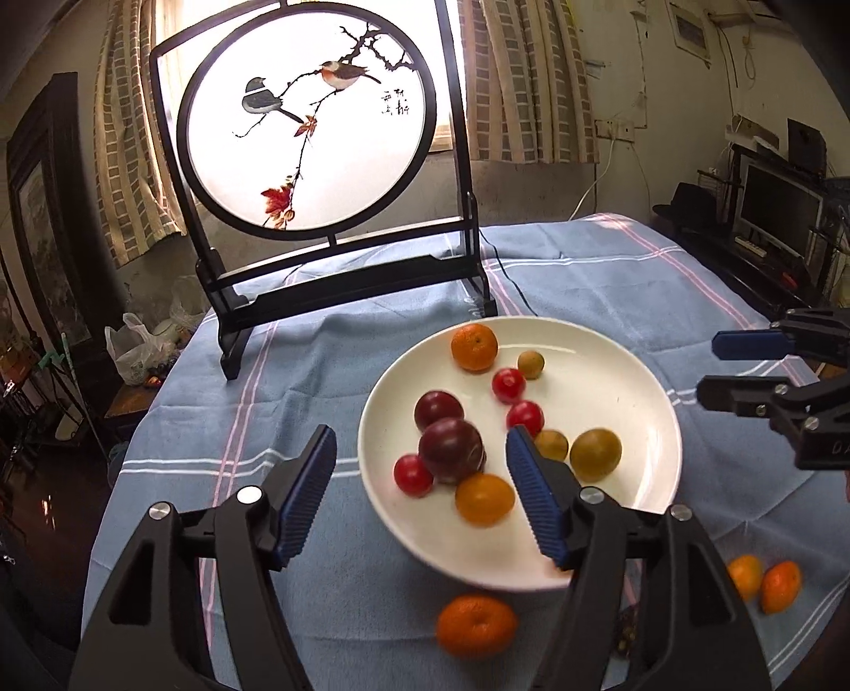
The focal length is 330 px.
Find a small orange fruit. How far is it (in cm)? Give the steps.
Pixel: (473, 342)
Opposite edges: (474, 323), (474, 371)
Span in the image = 371 − 323 = 48 px
Real span ≈ 4.5 cm
Depth = focal length × real span / span in the image = 330 × 4.5 / 48 = 30.9 cm
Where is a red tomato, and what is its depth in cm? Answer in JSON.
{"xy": [509, 382], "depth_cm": 26.3}
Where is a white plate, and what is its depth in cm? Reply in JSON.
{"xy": [591, 382], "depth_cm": 27.7}
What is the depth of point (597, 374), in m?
0.278
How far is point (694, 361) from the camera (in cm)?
27.8
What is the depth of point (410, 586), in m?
0.172
